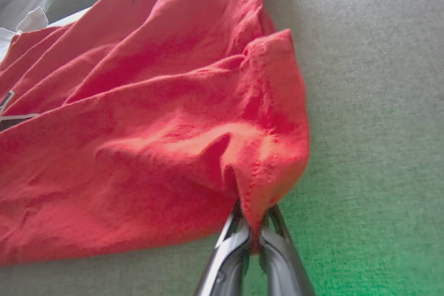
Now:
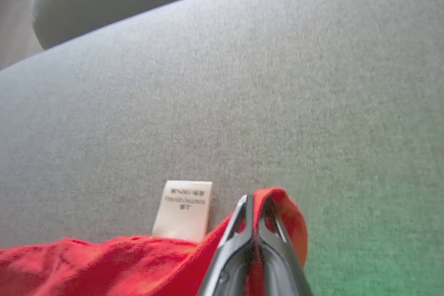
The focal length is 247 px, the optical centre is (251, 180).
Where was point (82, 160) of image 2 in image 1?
hidden
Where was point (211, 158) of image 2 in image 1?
hidden
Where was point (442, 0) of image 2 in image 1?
out of view
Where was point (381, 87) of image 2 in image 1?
out of view
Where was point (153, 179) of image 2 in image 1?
hidden
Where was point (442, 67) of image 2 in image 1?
out of view
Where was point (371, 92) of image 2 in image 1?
out of view
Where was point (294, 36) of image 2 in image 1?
out of view
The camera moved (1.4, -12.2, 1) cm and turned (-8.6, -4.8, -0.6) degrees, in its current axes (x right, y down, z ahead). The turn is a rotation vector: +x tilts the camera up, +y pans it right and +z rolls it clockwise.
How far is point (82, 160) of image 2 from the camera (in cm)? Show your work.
Match in image 1: hidden, so can't triangulate
Estimated depth ≈ 18.9 cm
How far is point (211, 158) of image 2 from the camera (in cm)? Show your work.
Match in image 1: hidden, so can't triangulate
Estimated depth ≈ 14.9 cm
